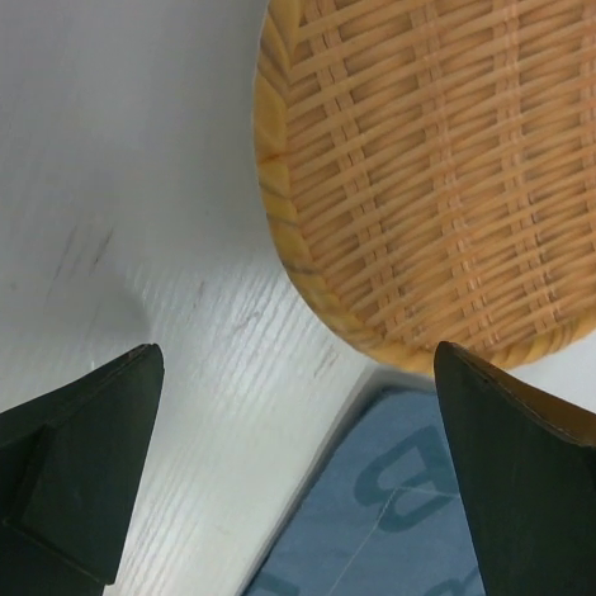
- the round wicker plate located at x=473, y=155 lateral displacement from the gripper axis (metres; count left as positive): -0.056
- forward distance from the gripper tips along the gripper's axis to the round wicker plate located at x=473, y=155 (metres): 0.054
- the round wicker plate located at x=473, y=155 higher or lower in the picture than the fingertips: higher
